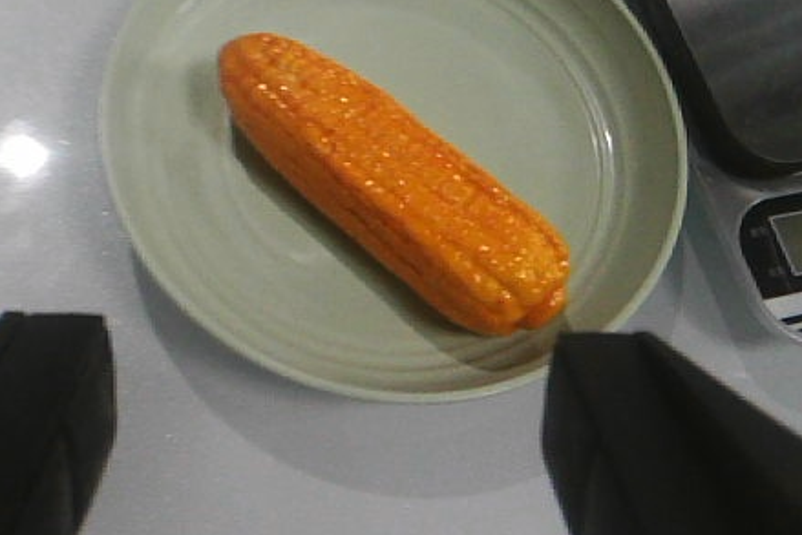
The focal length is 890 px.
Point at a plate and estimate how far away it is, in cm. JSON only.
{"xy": [448, 4], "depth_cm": 35.1}
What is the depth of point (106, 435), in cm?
10.7
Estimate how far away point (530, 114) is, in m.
0.333
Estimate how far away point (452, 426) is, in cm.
28.4
